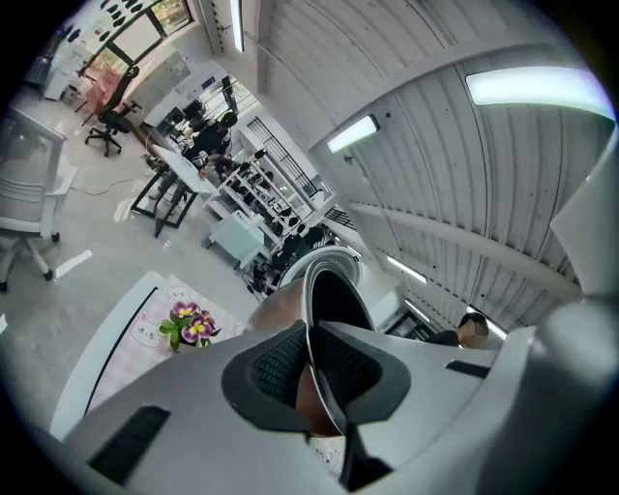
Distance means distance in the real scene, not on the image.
I'm wondering how far the spot at (384,301) is from the spot at (258,151). Tell me briefly.

About 5.31 m, straight-line.

Looking at this photo, what's the depth of the spot at (349,201)? Tell me briefly.

About 3.97 m.

The spot at (190,211): less than 1 m from camera? (Y/N)

N

Of the spot at (195,253) and the spot at (344,201), which one is farther from the camera? Tell me briefly.

The spot at (344,201).

Tell me how far into the scene the spot at (384,301) sits, measured from the camera. Tell me briefly.

Looks like 4.24 m.

camera to the spot at (258,151) distance pls
Tell me briefly.

It's roughly 2.64 m from the lens.

Tell me if the spot at (370,172) is beyond 1 m from the camera. (Y/N)

Y

